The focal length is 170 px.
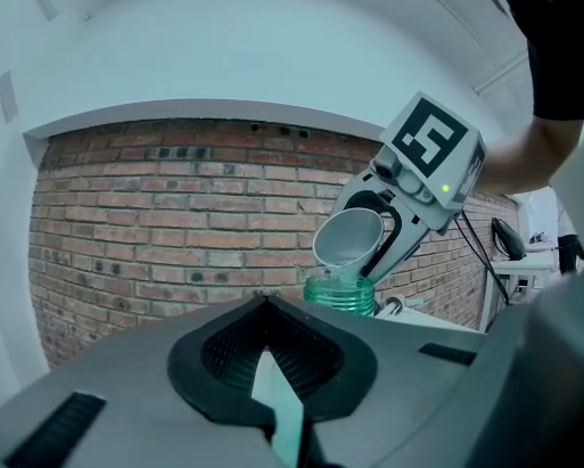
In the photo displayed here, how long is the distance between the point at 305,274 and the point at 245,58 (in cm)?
77.3

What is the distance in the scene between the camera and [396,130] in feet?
0.448

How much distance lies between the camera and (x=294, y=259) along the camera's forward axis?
0.570m

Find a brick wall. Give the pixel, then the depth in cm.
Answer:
(163,220), 44.8 cm

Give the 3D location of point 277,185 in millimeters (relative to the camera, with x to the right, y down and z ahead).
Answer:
(-48, -165, 562)

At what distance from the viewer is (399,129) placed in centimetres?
13.4

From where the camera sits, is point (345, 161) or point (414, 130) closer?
point (414, 130)

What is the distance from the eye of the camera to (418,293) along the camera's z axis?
75.2 centimetres

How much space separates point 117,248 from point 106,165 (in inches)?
12.41

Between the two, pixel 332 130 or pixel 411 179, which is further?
pixel 332 130

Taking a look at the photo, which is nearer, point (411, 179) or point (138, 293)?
point (411, 179)

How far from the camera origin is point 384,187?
18.3 centimetres

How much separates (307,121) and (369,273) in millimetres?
545

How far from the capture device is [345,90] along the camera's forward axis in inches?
19.84

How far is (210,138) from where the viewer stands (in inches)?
19.51

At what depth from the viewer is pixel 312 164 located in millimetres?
605

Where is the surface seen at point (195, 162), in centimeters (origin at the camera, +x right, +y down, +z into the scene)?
(-31.6, -23.5, 48.0)

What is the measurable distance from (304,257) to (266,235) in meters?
0.147
